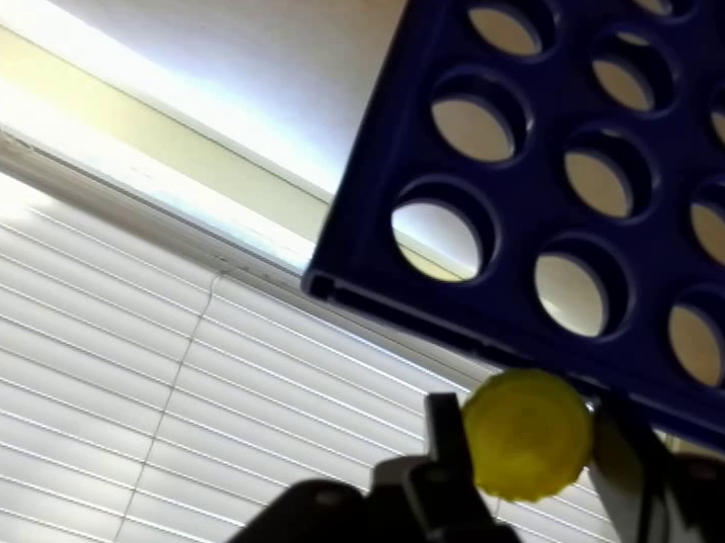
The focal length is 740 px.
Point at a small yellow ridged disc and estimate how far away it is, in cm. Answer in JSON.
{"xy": [529, 436], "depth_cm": 15.5}
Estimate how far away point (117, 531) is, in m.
0.552
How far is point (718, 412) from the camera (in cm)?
16.2
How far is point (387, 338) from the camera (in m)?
0.682
